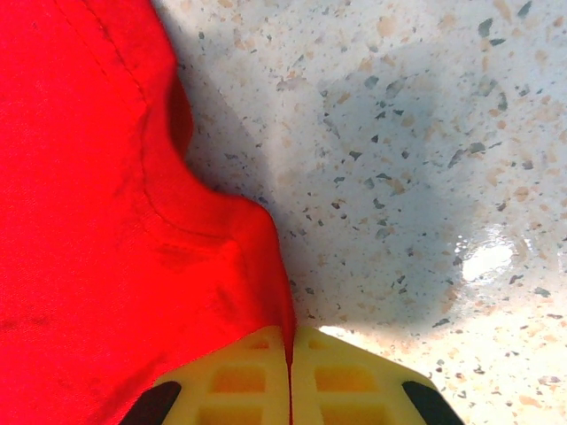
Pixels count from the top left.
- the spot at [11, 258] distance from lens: 4.6 in.
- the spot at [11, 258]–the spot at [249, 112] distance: 3.9 in.
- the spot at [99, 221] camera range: 4.1 in.
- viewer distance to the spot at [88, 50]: 3.5 in.
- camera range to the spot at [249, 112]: 3.4 in.
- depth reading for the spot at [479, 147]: 3.0 in.
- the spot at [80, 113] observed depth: 3.7 in.
